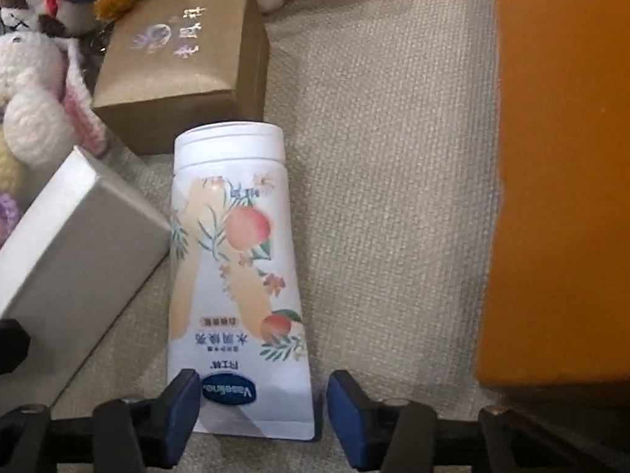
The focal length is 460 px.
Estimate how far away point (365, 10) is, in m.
0.194
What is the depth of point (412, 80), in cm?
18.0
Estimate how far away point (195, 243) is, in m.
0.152
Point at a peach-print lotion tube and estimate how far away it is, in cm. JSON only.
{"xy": [235, 275], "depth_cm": 14.8}
